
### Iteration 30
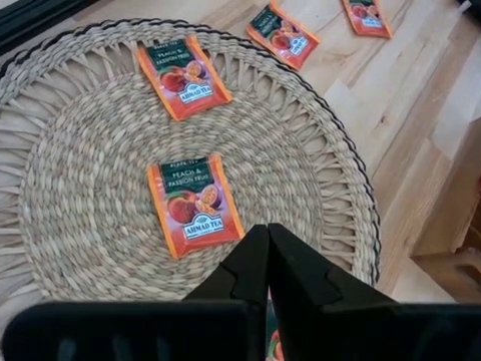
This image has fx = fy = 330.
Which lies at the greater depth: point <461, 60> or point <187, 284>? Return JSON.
{"estimate": "point <461, 60>"}

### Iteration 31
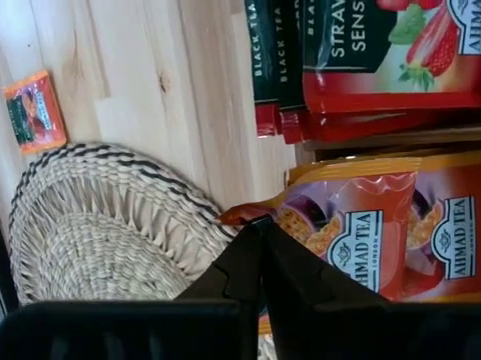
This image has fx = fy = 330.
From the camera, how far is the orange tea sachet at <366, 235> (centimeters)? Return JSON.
{"estimate_cm": 10.5}
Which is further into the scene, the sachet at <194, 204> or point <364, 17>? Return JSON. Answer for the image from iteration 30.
{"estimate": "point <364, 17>"}
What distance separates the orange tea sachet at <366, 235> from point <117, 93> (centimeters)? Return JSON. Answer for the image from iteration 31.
{"estimate_cm": 20.4}
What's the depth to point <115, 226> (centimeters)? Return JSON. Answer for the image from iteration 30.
{"estimate_cm": 24.8}
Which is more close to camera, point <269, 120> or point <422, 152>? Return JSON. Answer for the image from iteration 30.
{"estimate": "point <269, 120>"}
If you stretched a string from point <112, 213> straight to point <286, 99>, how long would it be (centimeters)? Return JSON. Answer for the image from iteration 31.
{"estimate_cm": 20.9}
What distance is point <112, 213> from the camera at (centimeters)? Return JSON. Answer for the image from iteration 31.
{"estimate_cm": 27.0}
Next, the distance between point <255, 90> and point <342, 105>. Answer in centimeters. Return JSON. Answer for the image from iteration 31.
{"estimate_cm": 3.2}
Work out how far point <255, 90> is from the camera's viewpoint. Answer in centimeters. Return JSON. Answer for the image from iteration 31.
{"estimate_cm": 11.3}
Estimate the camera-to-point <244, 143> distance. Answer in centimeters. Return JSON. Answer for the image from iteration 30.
{"estimate_cm": 30.9}
